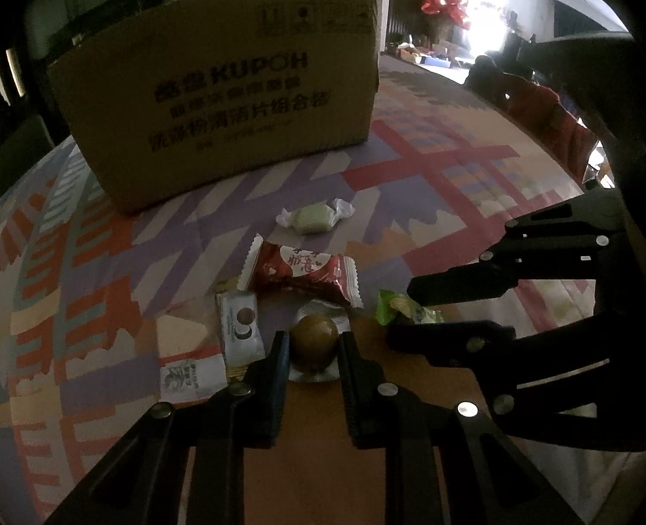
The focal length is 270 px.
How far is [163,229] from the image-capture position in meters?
0.172

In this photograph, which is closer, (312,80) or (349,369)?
(349,369)

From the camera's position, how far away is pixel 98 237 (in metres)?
0.170

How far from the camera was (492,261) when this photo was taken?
107 mm

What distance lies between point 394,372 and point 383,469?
5.1 cm

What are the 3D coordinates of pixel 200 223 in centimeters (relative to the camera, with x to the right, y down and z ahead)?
(-8.8, -2.9, 17.5)

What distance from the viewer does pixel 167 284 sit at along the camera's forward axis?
0.148m

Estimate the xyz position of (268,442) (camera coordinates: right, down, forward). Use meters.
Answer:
(-0.015, 0.051, 0.061)

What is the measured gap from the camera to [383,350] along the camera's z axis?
0.130 m

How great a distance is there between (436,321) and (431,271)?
38 millimetres

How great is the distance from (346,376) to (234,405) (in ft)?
0.133

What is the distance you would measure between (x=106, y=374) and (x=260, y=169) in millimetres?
193

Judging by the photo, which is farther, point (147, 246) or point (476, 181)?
point (476, 181)

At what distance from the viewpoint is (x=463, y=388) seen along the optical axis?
0.118m

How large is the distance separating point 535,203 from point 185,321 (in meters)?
0.324

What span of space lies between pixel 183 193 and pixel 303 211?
107 mm

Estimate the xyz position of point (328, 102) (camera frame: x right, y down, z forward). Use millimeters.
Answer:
(5, -123, 177)

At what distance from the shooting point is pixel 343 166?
21.1 cm

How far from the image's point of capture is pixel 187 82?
12.1 cm

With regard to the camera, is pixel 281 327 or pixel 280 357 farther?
pixel 281 327

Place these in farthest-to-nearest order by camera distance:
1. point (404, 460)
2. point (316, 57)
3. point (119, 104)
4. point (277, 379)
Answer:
point (316, 57), point (119, 104), point (277, 379), point (404, 460)

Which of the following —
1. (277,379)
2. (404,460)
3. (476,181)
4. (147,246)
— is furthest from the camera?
(476,181)

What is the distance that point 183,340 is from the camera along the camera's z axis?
0.122 m
